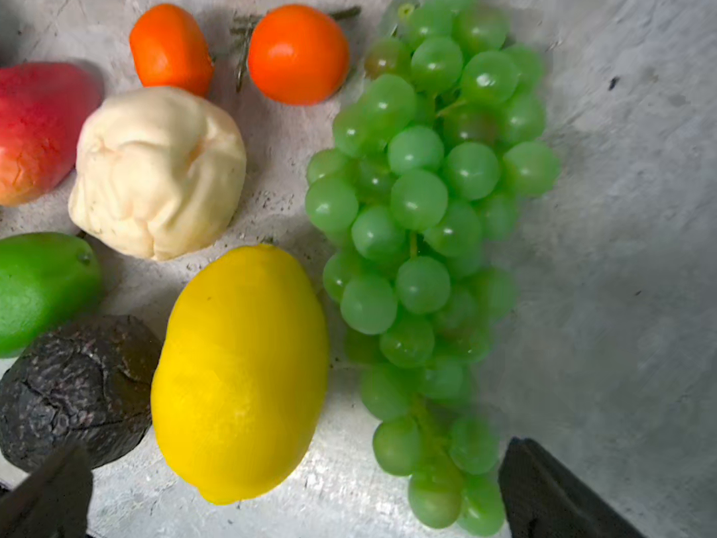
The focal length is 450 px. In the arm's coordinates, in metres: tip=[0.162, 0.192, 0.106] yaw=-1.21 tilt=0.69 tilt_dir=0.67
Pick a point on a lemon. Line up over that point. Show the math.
Lemon: at (244, 367)
Where the gripper would land: (348, 381)
Gap right in the image ~ -0.026 m
Gap up in the image ~ 0.012 m
Image right, in the arm's axes = (cos(yaw), sin(yaw)) = (cos(-1.21), sin(-1.21)) = (0.353, -0.936)
Image up, in the arm's axes = (-sin(yaw), cos(yaw)) = (0.936, 0.353)
Move = gap right * image right + gap up * image up = -0.026 * (0.353, -0.936) + 0.012 * (0.936, 0.353) = (0.002, 0.029) m
Target = tip + move = (0.162, 0.192) + (0.002, 0.029) = (0.164, 0.221) m
Length of the move = sqrt(0.002**2 + 0.029**2) = 0.029 m
Lined up before the move (within 0.02 m)? 0.029 >= 0.02, so no
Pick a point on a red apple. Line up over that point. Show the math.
Red apple: at (9, 118)
Where the gripper would land: (348, 381)
Gap right in the image ~ -0.144 m
Gap up in the image ~ 0.107 m
Image right, in the arm's axes = (cos(yaw), sin(yaw)) = (cos(-1.21), sin(-1.21)) = (0.353, -0.936)
Image up, in the arm's axes = (-sin(yaw), cos(yaw)) = (0.936, 0.353)
Move = gap right * image right + gap up * image up = -0.144 * (0.353, -0.936) + 0.107 * (0.936, 0.353) = (0.049, 0.173) m
Target = tip + move = (0.162, 0.192) + (0.049, 0.173) = (0.211, 0.365) m
Length of the move = sqrt(0.049**2 + 0.173**2) = 0.180 m
Lined up before the move (within 0.02 m)? 0.180 >= 0.02, so no
